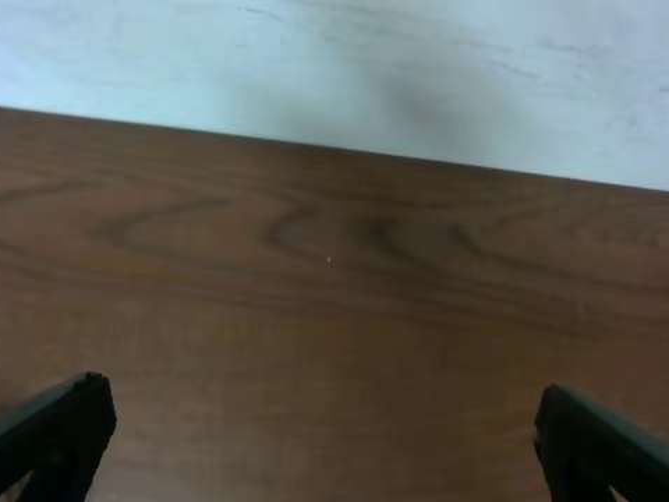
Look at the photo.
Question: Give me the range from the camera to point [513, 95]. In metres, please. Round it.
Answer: approximately 0.35 metres

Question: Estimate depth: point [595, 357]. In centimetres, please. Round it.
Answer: approximately 40 centimetres

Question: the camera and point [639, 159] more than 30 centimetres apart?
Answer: yes

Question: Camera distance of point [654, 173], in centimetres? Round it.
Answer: approximately 45 centimetres

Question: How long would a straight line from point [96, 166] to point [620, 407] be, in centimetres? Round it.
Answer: approximately 50 centimetres

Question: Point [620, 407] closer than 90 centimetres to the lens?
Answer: yes

